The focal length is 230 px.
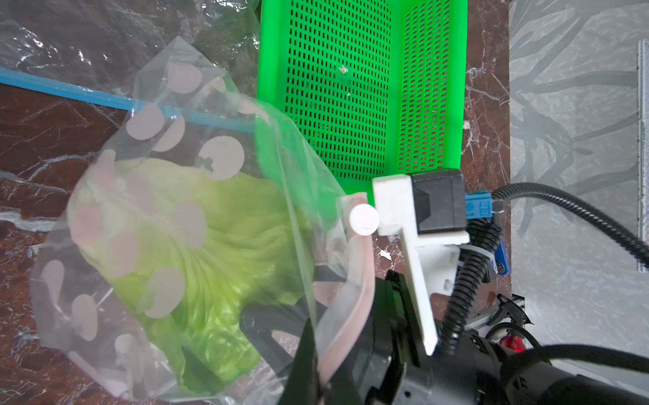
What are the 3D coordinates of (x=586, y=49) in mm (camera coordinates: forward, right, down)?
(480, 559, -302)

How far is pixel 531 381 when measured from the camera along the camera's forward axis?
0.122 meters

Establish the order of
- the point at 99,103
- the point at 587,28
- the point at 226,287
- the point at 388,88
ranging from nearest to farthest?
the point at 226,287 < the point at 99,103 < the point at 388,88 < the point at 587,28

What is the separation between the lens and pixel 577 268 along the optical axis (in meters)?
0.498

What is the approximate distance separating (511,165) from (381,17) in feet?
1.630

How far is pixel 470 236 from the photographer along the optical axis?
127mm

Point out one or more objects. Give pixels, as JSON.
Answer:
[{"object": "cabbage", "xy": [211, 246]}, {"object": "bag", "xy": [168, 116]}]

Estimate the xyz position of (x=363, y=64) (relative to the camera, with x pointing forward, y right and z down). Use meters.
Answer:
(0.346, 0.062, -0.195)

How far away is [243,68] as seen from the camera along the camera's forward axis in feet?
0.875

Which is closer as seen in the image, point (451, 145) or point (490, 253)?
point (490, 253)

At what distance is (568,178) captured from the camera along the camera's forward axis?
1.666 feet

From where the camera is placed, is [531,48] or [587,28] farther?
[531,48]

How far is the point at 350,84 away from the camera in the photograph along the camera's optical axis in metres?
0.335

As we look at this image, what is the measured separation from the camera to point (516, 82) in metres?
0.584

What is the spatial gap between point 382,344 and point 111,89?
0.996 ft

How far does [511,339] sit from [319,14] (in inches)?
27.50

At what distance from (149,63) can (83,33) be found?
0.051 metres

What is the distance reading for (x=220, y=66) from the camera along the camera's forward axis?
25.7 cm
